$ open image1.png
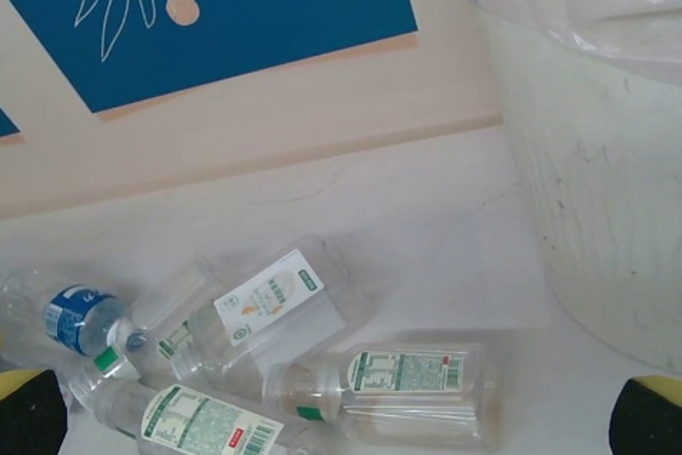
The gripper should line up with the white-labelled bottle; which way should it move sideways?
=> left
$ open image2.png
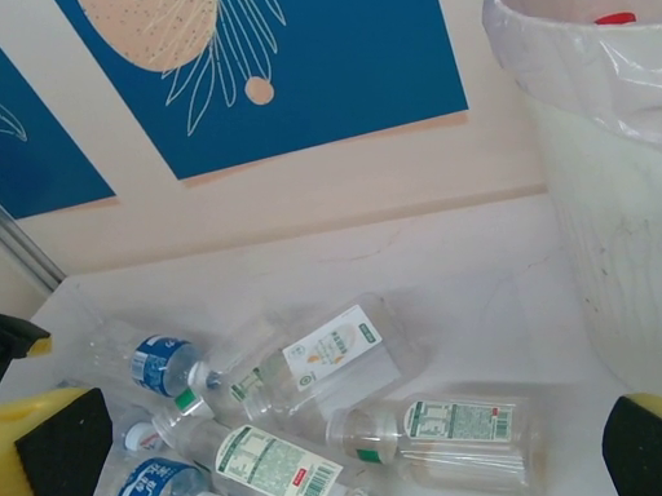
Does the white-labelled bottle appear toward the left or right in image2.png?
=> right
